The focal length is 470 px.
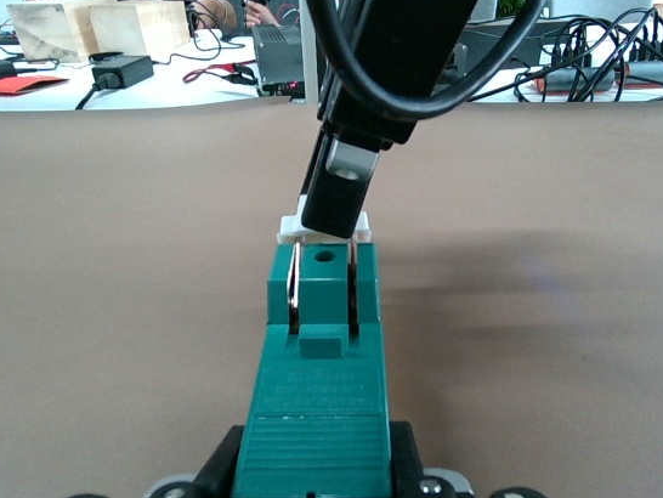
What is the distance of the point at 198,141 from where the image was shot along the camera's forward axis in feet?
1.526

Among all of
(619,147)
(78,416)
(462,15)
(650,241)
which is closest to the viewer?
(462,15)

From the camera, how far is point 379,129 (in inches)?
6.28

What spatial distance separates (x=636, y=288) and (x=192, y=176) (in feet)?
1.053

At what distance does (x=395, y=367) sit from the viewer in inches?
7.73

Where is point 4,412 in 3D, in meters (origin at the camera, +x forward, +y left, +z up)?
(0.185, 0.128, -0.064)

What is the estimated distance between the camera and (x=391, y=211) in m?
0.321

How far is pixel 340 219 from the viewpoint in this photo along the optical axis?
188mm

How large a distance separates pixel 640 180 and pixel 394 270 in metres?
0.232

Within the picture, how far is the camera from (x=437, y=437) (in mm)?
165

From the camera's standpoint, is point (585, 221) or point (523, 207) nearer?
point (585, 221)

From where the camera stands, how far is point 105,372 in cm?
20.2

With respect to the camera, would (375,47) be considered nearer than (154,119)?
Yes

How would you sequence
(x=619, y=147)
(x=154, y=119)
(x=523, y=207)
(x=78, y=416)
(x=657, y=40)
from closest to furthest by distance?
(x=78, y=416)
(x=523, y=207)
(x=619, y=147)
(x=154, y=119)
(x=657, y=40)

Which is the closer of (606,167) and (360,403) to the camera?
(360,403)

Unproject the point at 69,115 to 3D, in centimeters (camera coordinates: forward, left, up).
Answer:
(55.9, 30.2, 15.3)

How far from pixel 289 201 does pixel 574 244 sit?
190mm

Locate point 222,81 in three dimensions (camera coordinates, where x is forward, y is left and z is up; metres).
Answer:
(0.689, 0.155, 0.238)

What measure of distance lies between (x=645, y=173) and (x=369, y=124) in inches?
12.43

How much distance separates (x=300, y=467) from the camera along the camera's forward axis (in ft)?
0.407

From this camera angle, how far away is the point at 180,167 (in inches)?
16.09

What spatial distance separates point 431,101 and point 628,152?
1.162 feet

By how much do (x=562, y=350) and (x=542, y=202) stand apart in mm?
156
